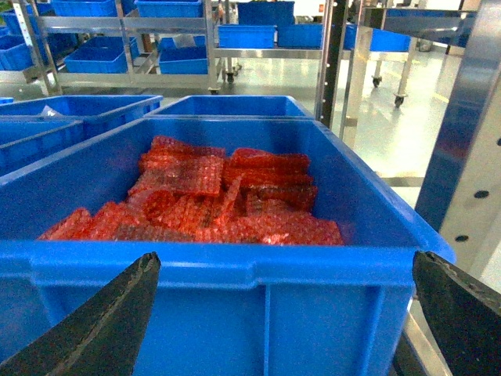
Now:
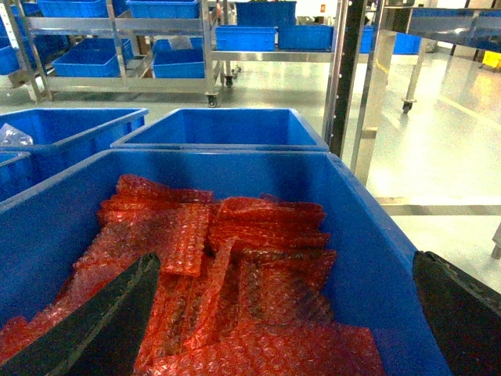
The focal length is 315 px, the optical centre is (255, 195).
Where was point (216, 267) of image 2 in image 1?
[230, 191]
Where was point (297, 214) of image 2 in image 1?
[288, 161]
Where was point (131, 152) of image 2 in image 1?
[161, 120]
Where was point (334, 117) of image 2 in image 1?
[323, 101]
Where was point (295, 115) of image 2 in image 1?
[291, 100]
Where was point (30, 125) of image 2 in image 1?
[61, 109]
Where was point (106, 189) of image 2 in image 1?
[142, 146]
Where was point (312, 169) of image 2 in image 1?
[302, 133]
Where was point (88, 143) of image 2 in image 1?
[120, 118]
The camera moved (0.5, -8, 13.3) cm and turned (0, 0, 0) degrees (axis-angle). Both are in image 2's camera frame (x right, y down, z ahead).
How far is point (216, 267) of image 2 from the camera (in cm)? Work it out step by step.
Same point in image 1: (230, 191)
Lens distortion: small
Without the rotation = (230, 191) rotated by (0, 0, 0) degrees = (230, 191)
Disparity in y = 191 - 267 = -76 px
Pixels from centre = 191 - 195 = -4 px
Depth = (focal length * move down - pixels from centre * move ahead) / disparity = (315 * (-8) - (-4) * 13.3) / (-76) = (-2520 - (-53.2)) / (-76) = -2466.8 / (-76) = 32.5 cm
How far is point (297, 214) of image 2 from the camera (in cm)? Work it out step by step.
Same point in image 1: (288, 161)
Lens distortion: small
Without the rotation = (288, 161) rotated by (0, 0, 0) degrees = (288, 161)
Disparity in y = 161 - 214 = -53 px
Pixels from centre = 161 - 195 = -34 px
Depth = (focal length * move down - pixels from centre * move ahead) / disparity = (315 * (-8) - (-34) * 13.3) / (-53) = (-2520 - (-452.2)) / (-53) = -2067.8 / (-53) = 39.0 cm
